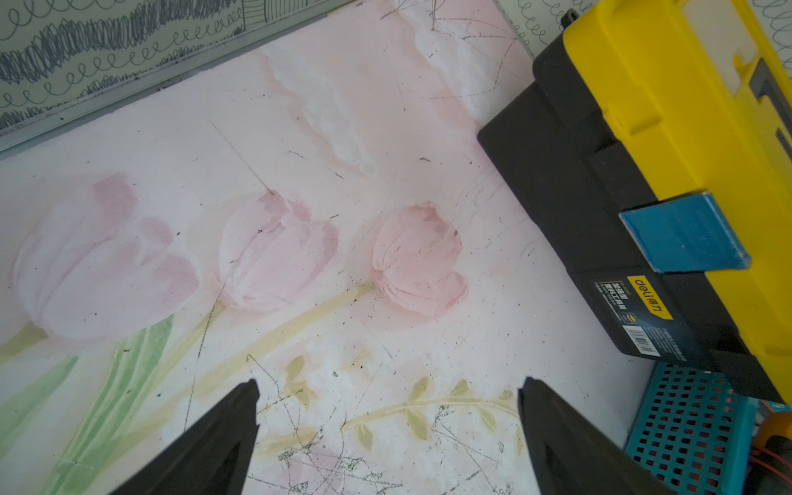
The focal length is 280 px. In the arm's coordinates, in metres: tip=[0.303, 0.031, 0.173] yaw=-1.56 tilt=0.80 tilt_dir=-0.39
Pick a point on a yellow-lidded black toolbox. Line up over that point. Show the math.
Yellow-lidded black toolbox: pixel (639, 150)
Spot straight below the gripper: (322, 350)
Gap right in the picture ≈ 0.207 m
Gap up in the picture ≈ 0.140 m
Picture right, in the arm's axes = (cos(yaw), sin(yaw)) = (cos(-1.56), sin(-1.56)) = (0.011, -1.000)
Picture up, in the arm's axes = (-sin(yaw), cos(yaw)) = (1.000, 0.011)
Move = gap right × picture right + gap up × picture up = 0.207 × (0.011, -1.000) + 0.140 × (1.000, 0.011) = (0.142, -0.205) m
Goal = tip + move = (0.303, 0.031) + (0.142, -0.205) = (0.445, -0.174) m
Length of the move = √(0.142² + (-0.205)²) = 0.249 m
Already lined up (within 0.02 m)? 0.249 ≥ 0.02, so no
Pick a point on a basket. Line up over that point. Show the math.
Basket: pixel (689, 440)
Spot straight below the gripper: (322, 350)
Gap right in the picture ≈ 0.369 m
Gap up in the picture ≈ -0.091 m
Picture right, in the arm's axes = (cos(yaw), sin(yaw)) = (cos(-1.56), sin(-1.56)) = (0.011, -1.000)
Picture up, in the arm's axes = (-sin(yaw), cos(yaw)) = (1.000, 0.011)
Move = gap right × picture right + gap up × picture up = 0.369 × (0.011, -1.000) + (-0.091) × (1.000, 0.011) = (-0.087, -0.370) m
Goal = tip + move = (0.303, 0.031) + (-0.087, -0.370) = (0.216, -0.339) m
Length of the move = √((-0.087)² + (-0.370)²) = 0.380 m
Already lined up (within 0.02 m)? 0.380 ≥ 0.02, so no
